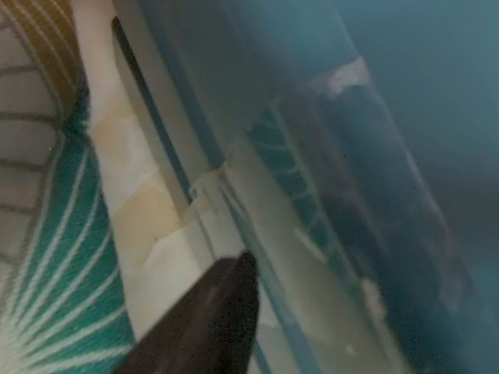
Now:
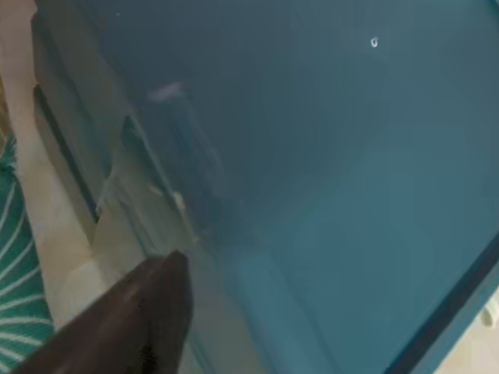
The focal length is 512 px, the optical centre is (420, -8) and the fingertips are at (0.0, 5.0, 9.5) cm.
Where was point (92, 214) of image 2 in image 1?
[182, 189]
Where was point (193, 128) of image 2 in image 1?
[396, 150]
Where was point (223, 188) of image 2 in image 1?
[456, 286]
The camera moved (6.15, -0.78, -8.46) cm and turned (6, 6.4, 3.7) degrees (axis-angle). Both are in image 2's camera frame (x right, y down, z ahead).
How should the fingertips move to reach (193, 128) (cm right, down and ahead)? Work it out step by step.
Match in image 1: (396, 150)
Lens distortion: small
Without the rotation = (396, 150) rotated by (-6, -6.4, -3.7) degrees = (349, 216)
Disparity in x = 349 − 193 = 156 px
Pixels from centre = 349 − 420 = -71 px
Depth = (focal length × move right − pixels from centre × move ahead) ÷ disparity = (512 × 6.15 − (-71) × (-8.46)) ÷ 156 = (3148.8 − 600.66) ÷ 156 = 2548.14 ÷ 156 = 16.3 cm
Right of the camera ≈ -7.3 cm
Down from the camera ≈ 4.1 cm
From the fingertips = (right, down, depth) − fingertips = (-7.3, 4.1, 16.3) − (0.0, 5.0, 9.5) = (-7.3, -0.9, 6.8) cm
Between the fingers? no
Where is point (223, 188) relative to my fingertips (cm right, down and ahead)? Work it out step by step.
Match in image 1: (456, 286)
Lens distortion: small
Without the rotation = (456, 286) rotated by (-6, -6.4, -3.7) degrees = (421, 359)
Disparity in x = 421 − 223 = 198 px
Pixels from centre = 421 − 420 = 1 px
Depth = (focal length × move right − pixels from centre × move ahead) ÷ disparity = (512 × 6.15 − 1 × (-8.46)) ÷ 198 = (3148.8 − (-8.46)) ÷ 198 = 3157.26 ÷ 198 = 15.9 cm
Right of the camera ≈ -6.2 cm
Down from the camera ≈ 5.8 cm
From the fingertips = (right, down, depth) − fingertips = (-6.2, 5.8, 15.9) − (0.0, 5.0, 9.5) = (-6.2, 0.8, 6.4) cm
Between the fingers? no
